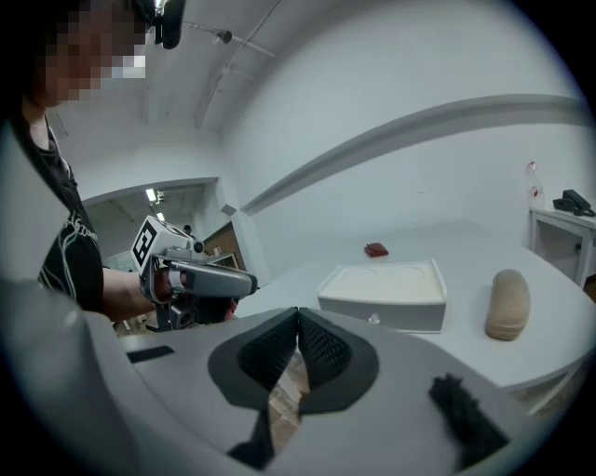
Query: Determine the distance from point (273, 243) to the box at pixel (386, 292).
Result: 188.7 centimeters.
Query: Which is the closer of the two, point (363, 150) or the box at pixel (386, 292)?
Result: The box at pixel (386, 292).
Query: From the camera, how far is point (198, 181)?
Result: 199.1 centimeters.
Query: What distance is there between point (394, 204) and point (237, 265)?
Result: 344.0 centimeters.
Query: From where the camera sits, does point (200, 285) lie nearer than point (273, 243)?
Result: Yes.
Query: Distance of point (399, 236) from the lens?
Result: 76.9 centimeters.
